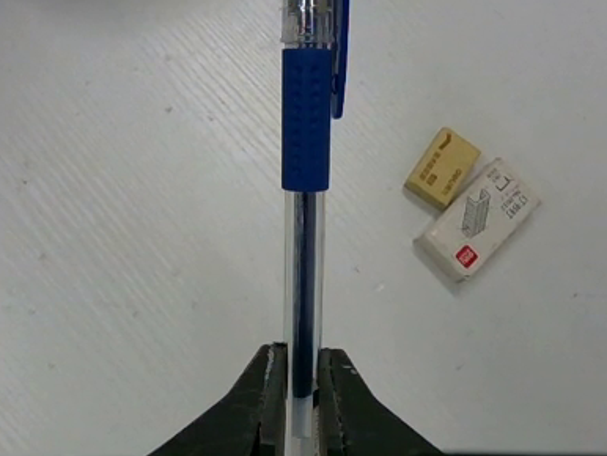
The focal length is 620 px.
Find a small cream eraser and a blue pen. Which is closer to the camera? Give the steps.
Small cream eraser: at (497, 205), depth: about 28.5 cm
Blue pen: at (315, 8), depth: about 11.7 cm
Depths: 11.7 < 28.5
Answer: blue pen
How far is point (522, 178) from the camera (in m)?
0.304
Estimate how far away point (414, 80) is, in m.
0.303
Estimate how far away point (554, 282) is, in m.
0.300
